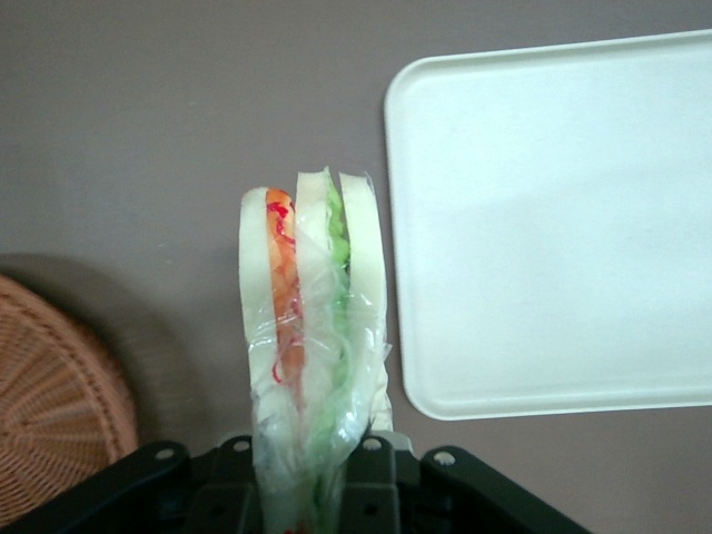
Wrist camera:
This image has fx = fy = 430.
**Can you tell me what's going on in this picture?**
A black gripper is at a wrapped sandwich with red and green fillings, with a white tray on the right and part of a brown woven basket on the left, all over a plain grey surface.

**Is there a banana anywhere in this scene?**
No, there's no banana in view.

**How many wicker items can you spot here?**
Just one

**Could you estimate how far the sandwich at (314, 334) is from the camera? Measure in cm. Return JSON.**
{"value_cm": 13.2}

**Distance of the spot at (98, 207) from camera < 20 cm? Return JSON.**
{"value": false}

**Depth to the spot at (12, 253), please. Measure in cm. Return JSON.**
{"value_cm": 34.2}

